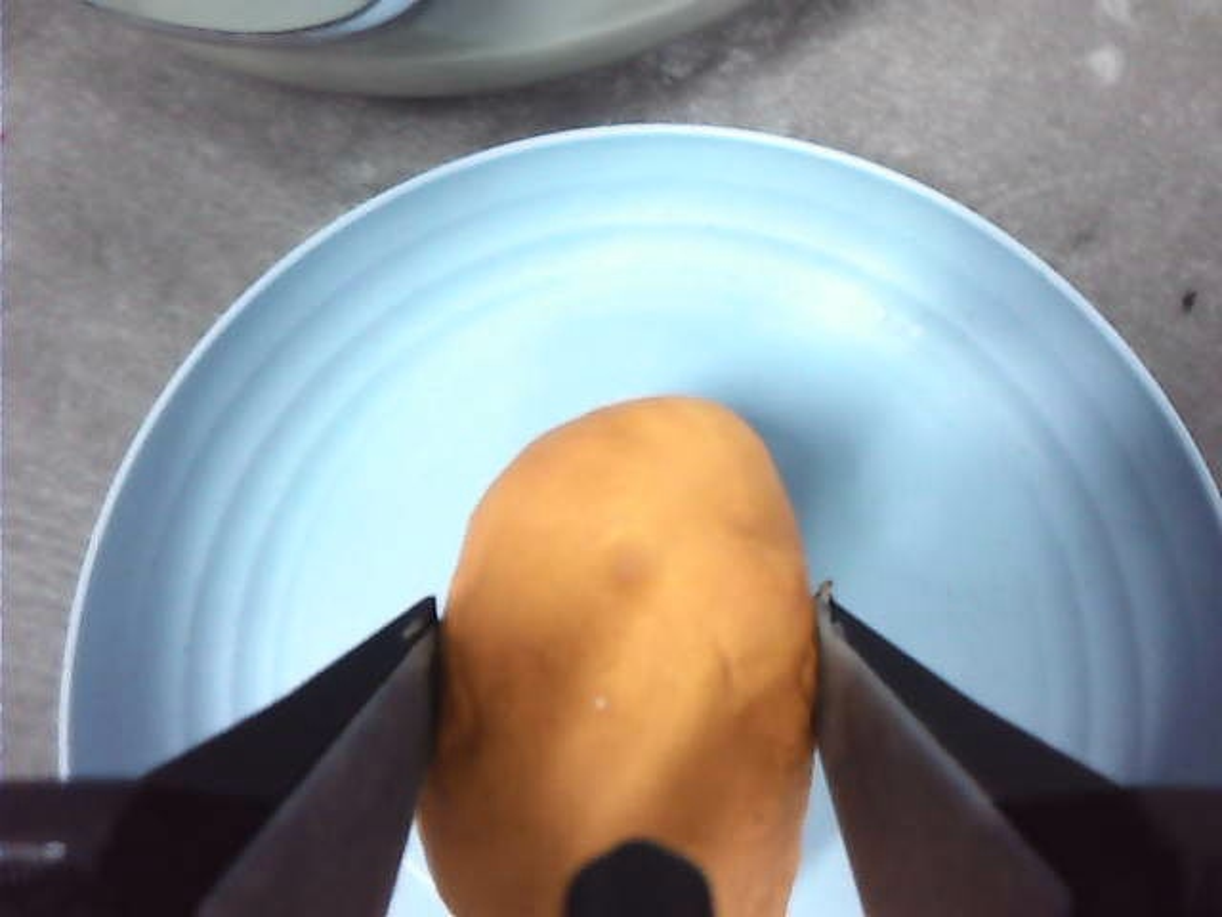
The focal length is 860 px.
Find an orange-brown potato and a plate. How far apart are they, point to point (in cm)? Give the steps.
Orange-brown potato: at (631, 640), depth: about 10.0 cm
Plate: at (1007, 501), depth: about 16.5 cm
Difference in the image plane: about 7.3 cm
Depth difference = 16.5 - 10.0 = 6.5 cm
Straight-line distance = sqrt(difference in the image plane^2 + depth difference^2) = sqrt(7.3^2 + 6.5^2) = 9.8 cm
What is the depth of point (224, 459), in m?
0.168
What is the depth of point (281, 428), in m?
0.171
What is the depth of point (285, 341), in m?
0.168
